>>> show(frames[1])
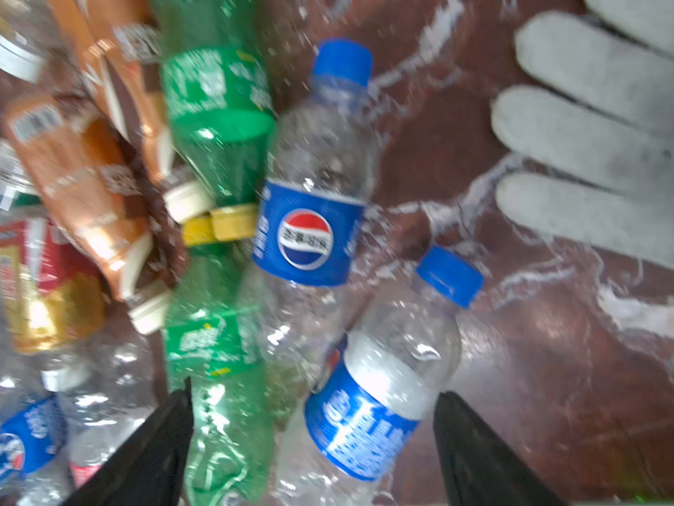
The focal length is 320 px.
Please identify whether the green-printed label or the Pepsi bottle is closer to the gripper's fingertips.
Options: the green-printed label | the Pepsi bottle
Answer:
the Pepsi bottle
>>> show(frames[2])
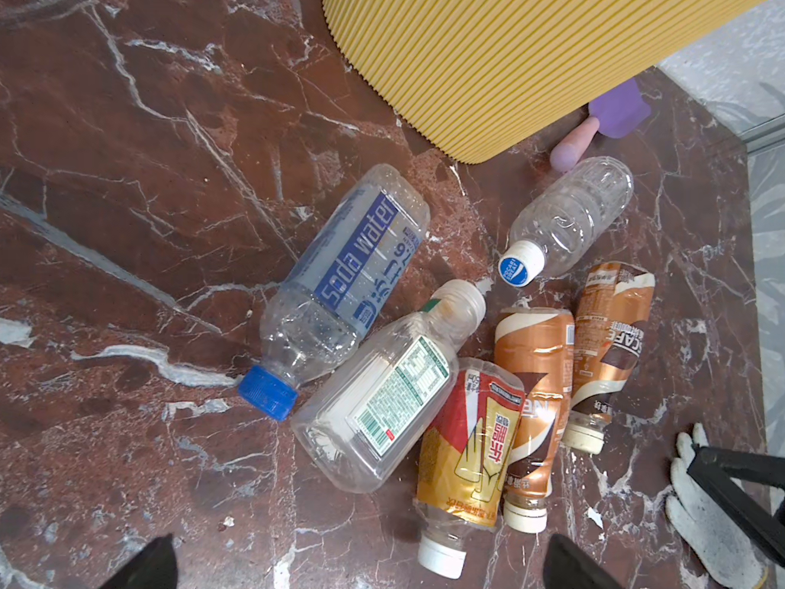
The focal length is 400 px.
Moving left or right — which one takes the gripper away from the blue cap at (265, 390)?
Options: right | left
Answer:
right
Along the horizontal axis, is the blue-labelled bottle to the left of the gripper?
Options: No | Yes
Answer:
Yes
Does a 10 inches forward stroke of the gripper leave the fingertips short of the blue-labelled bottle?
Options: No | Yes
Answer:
No
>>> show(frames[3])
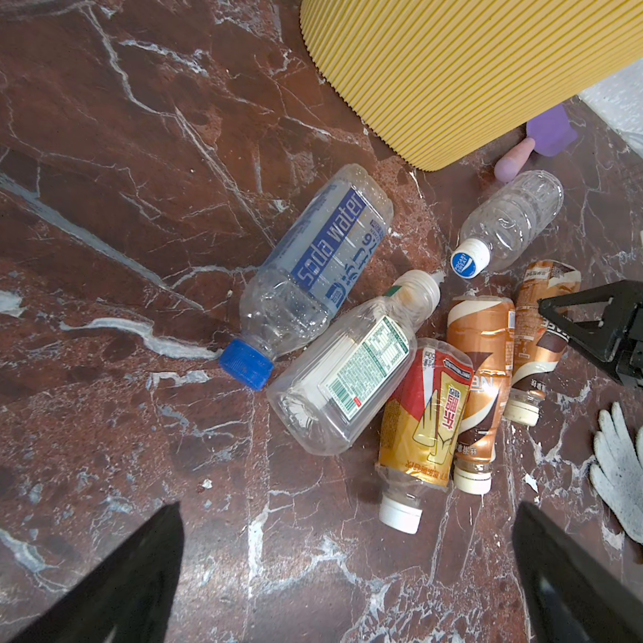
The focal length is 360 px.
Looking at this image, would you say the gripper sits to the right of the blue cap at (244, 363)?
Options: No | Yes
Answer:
Yes
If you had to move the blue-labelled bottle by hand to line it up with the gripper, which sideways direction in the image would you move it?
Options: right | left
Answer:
right
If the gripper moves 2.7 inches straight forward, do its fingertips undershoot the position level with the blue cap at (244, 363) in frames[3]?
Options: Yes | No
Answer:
Yes
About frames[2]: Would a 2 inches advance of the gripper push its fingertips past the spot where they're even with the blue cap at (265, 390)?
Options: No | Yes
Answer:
No
